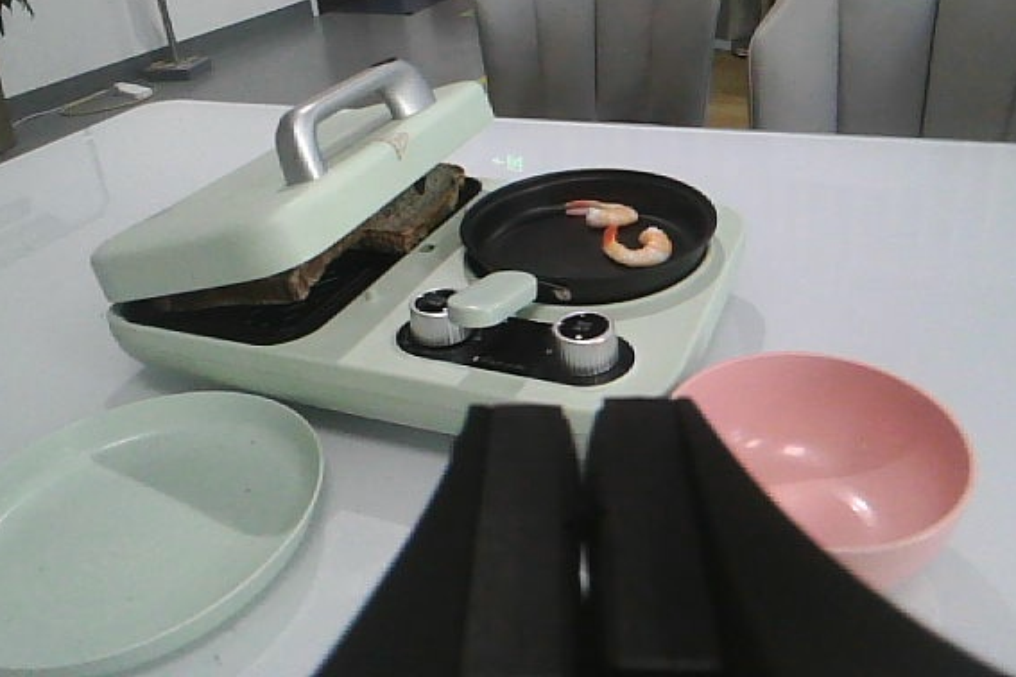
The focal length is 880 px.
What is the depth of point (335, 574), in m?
0.408
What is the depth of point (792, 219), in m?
0.730
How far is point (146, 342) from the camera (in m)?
0.520
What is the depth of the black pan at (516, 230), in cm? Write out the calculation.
Real size ≈ 15.6 cm
Opposite edges: (461, 236), (710, 236)
Apparent size = 710 - 461 = 249 px
Depth = focal length * real size / apparent size = 880 * 15.6 / 249 = 55.1 cm
